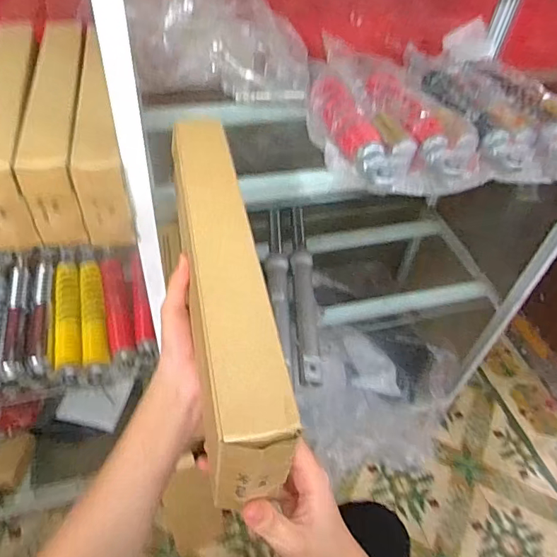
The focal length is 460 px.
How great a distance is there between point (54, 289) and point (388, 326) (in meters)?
0.761

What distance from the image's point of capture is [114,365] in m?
0.830

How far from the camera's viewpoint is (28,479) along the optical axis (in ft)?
3.430

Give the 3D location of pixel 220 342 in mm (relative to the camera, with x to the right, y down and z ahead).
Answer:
(-41, 45, 325)

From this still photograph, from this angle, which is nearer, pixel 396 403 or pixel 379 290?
pixel 396 403

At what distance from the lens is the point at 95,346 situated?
83.9 centimetres

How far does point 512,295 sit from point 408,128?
0.494m

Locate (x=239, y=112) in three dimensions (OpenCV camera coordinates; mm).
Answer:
(-70, -300, 840)

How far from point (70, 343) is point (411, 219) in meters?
0.892

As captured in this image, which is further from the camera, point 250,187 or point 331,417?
point 331,417

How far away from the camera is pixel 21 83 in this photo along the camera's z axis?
58.6cm

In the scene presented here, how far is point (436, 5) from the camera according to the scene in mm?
969

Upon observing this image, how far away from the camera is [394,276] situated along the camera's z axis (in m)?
1.386

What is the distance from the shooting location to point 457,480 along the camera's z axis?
47.77 inches

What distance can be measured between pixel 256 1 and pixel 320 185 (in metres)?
0.311

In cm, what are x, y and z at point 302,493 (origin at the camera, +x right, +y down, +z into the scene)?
(1.9, 16.8, 36.3)

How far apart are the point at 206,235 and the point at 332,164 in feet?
1.192

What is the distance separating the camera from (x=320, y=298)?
1196mm

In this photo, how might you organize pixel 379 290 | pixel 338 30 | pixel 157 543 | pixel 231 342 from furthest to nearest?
1. pixel 379 290
2. pixel 157 543
3. pixel 338 30
4. pixel 231 342

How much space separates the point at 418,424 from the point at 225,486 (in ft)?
3.365

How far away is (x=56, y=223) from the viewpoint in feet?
1.761

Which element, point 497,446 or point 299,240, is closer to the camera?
point 299,240

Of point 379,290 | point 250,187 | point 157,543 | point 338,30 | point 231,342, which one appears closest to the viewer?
point 231,342
